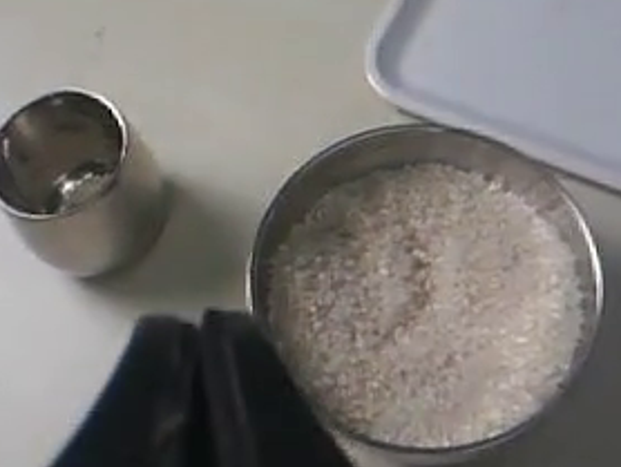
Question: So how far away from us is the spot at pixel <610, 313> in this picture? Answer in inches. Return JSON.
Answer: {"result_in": 20.1}

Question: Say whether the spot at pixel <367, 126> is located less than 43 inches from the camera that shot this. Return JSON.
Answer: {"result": true}

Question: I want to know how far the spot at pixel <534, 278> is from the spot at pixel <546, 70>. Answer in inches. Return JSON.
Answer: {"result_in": 5.4}

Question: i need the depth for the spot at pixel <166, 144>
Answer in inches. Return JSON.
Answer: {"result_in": 22.8}

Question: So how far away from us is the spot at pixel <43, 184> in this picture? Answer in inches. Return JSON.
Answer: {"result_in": 21.1}

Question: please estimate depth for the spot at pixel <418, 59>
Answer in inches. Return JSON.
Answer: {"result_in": 23.1}

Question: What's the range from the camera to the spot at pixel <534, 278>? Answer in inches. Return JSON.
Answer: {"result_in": 19.0}

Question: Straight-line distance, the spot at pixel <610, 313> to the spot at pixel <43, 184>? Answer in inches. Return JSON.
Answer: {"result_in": 10.7}

